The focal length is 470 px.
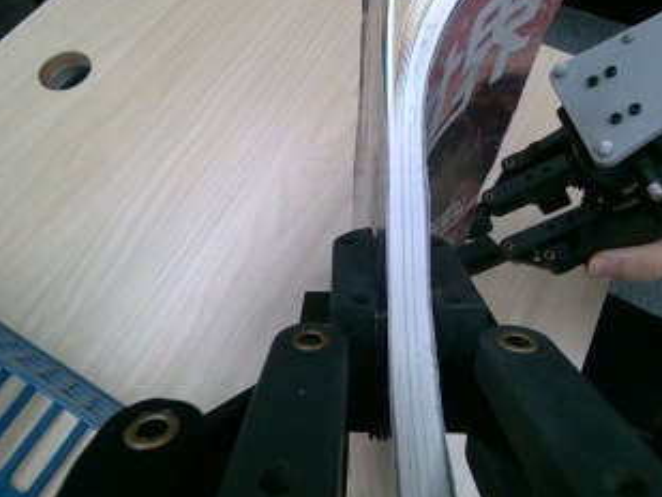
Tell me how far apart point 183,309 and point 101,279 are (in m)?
0.070

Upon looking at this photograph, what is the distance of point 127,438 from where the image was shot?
0.059 metres

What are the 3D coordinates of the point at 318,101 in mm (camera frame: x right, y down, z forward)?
(-11, -134, 425)

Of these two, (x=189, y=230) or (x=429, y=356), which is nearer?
(x=429, y=356)

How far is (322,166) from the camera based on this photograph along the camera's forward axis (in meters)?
0.397

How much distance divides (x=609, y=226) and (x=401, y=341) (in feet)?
0.628

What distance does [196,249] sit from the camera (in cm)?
36.9

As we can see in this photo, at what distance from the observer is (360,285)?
8.9 cm

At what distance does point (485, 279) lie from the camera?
34.9cm

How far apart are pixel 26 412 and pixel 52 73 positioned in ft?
1.039

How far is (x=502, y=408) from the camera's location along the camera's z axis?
6.4cm

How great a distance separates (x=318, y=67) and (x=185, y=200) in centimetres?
17.9

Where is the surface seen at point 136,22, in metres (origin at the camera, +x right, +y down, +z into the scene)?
(-0.197, -0.229, 0.476)

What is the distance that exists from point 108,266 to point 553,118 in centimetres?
39.4

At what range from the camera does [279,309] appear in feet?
1.136

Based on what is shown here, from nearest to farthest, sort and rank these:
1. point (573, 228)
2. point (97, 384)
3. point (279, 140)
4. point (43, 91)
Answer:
point (573, 228) → point (97, 384) → point (279, 140) → point (43, 91)

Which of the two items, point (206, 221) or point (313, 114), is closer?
point (206, 221)

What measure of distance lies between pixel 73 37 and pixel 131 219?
22.8 centimetres

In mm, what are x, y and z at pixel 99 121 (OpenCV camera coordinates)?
(-208, -115, 425)

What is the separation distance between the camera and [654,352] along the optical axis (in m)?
0.382

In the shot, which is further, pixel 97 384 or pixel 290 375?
pixel 97 384

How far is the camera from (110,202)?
390 mm

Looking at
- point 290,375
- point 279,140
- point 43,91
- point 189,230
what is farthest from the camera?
point 43,91
